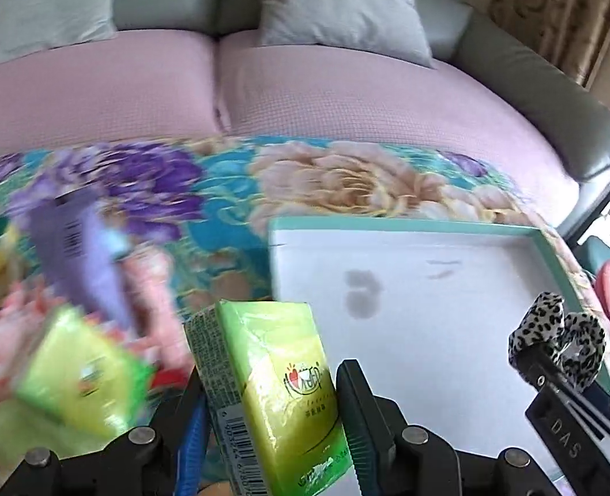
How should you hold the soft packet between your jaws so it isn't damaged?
Gently, without squeezing hard
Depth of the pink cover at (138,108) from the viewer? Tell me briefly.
I'd say 406 millimeters.
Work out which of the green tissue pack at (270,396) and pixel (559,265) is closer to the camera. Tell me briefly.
The green tissue pack at (270,396), it seems.
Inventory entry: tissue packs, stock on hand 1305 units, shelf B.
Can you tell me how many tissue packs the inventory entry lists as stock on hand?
The entry lists 1305 units on hand.
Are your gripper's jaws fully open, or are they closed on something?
Closed on a green packet
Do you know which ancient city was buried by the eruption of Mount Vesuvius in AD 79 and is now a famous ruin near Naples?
Pompeii
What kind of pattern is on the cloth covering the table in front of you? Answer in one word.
Floral
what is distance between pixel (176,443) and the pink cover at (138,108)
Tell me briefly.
approx 452 millimeters
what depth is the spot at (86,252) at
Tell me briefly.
Around 153 millimeters.
